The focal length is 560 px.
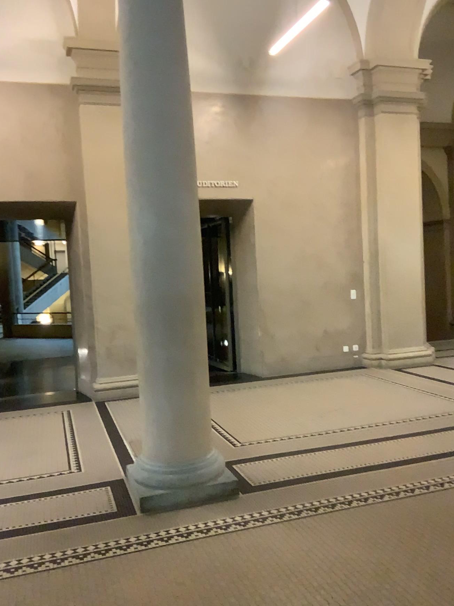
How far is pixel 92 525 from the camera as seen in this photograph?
355cm

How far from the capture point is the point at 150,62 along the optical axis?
381 cm

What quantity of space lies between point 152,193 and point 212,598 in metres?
2.51

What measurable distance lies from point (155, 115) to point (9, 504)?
114 inches

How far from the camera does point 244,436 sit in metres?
4.91

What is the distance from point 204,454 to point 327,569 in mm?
1404

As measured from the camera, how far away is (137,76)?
12.3 feet

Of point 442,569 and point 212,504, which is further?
point 212,504

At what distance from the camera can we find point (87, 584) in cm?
289

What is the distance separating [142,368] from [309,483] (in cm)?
147

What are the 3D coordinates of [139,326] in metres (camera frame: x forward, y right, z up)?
(3.91, -0.61, -0.17)

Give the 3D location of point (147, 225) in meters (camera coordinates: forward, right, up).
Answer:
(3.85, -0.55, 0.54)

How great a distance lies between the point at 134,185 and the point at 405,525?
9.04 ft

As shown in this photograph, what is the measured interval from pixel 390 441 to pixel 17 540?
294 cm

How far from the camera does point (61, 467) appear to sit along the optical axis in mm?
4660

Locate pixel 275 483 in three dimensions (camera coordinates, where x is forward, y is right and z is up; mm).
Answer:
(4077, 355, -1318)

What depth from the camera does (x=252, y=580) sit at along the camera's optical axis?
284 centimetres

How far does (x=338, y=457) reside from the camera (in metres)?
4.46

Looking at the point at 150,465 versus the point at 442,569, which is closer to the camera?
the point at 442,569

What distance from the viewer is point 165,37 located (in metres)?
3.86
